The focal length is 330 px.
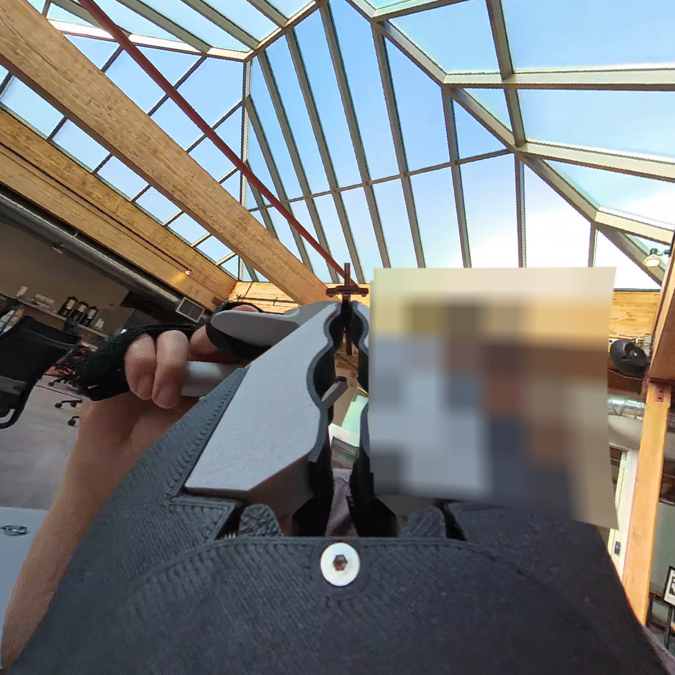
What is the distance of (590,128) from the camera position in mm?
3286

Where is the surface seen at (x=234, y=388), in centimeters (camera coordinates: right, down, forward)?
(-2.8, 1.4, 9.0)

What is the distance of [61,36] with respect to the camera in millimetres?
3265

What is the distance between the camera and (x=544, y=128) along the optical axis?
144.40 inches

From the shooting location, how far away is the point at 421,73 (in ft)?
14.11

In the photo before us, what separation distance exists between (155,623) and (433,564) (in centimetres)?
4.0

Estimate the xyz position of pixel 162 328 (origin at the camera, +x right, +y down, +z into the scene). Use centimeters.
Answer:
(-11.2, -0.6, 21.4)

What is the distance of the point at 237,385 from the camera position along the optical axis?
91mm

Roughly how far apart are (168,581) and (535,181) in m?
5.29

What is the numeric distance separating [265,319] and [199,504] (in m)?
0.14

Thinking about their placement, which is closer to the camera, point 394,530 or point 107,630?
point 107,630

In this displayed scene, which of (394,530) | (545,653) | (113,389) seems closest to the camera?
(545,653)

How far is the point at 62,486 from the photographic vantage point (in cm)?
21.3

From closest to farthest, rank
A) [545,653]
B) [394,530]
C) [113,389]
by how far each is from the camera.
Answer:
[545,653] < [113,389] < [394,530]

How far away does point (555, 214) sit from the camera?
424.2 centimetres

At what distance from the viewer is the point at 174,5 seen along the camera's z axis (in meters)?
4.86

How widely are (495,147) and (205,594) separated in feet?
17.56

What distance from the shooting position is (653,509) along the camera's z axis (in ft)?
10.29

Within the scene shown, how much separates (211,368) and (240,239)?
5.05 metres

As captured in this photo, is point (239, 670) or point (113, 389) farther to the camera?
point (113, 389)

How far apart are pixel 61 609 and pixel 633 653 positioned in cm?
8.2

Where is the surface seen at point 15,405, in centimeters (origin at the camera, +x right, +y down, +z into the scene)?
(-196.2, 41.0, 208.6)
